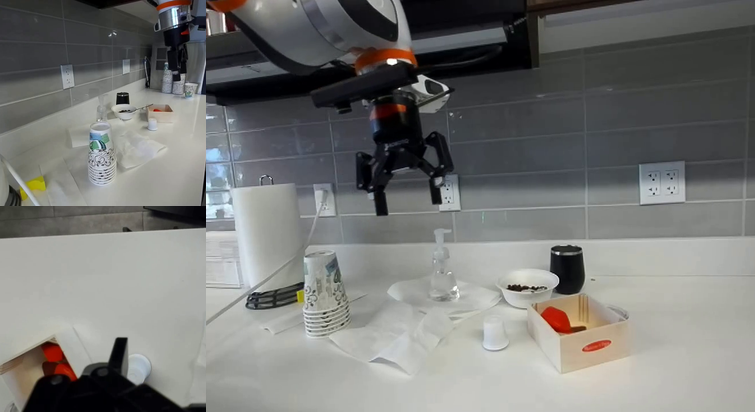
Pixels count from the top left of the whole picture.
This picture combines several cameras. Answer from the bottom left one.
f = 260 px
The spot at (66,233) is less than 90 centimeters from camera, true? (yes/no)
No

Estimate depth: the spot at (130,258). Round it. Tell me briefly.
The estimated depth of the spot at (130,258) from the camera is 43 centimeters.

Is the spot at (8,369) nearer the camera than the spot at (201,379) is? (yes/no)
No

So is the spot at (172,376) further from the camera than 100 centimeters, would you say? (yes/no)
No

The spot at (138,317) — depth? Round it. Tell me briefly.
Along the camera's viewing axis, the spot at (138,317) is 44 centimeters out.

